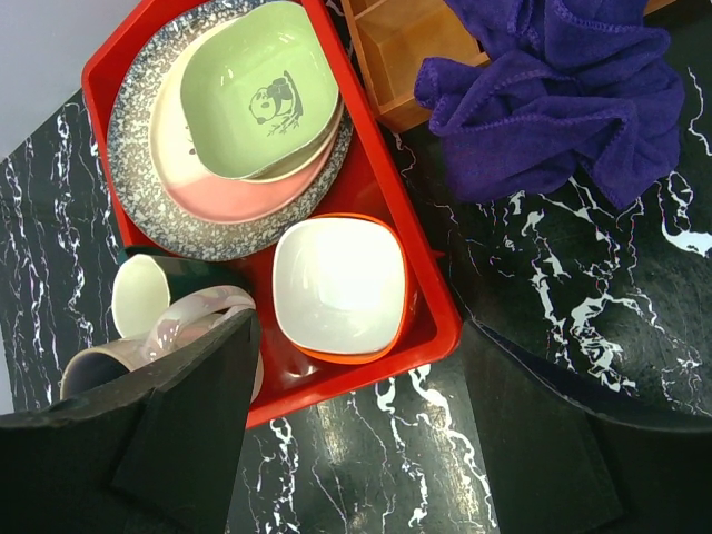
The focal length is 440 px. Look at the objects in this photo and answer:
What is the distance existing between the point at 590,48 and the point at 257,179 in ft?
0.886

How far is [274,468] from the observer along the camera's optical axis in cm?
45.1

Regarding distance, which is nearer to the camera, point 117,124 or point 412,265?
point 412,265

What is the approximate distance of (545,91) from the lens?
0.286 m

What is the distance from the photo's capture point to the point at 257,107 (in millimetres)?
409

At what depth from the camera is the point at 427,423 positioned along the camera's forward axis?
1.227 feet

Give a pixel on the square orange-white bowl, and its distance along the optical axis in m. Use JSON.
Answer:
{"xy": [339, 284], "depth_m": 0.327}

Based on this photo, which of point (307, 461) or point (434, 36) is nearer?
point (434, 36)

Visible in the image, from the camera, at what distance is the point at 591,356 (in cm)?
31.6

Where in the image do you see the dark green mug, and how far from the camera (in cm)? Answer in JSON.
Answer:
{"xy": [145, 292], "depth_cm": 37.4}

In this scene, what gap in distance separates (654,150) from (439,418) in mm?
251

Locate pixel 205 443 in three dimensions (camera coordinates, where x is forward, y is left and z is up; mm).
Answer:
(100, 36, -40)

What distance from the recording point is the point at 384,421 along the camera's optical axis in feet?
1.289

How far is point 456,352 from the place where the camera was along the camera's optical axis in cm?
36.2

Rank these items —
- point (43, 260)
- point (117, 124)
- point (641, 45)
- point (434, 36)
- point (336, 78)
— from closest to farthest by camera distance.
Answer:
1. point (641, 45)
2. point (336, 78)
3. point (434, 36)
4. point (117, 124)
5. point (43, 260)

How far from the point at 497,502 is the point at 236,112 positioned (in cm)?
40.1

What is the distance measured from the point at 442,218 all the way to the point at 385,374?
0.143m

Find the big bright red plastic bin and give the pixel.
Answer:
(378, 211)

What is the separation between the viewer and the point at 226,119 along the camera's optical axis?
41.3cm

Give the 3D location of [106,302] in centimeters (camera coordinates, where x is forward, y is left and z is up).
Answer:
(58.9, 34.6, -4.1)
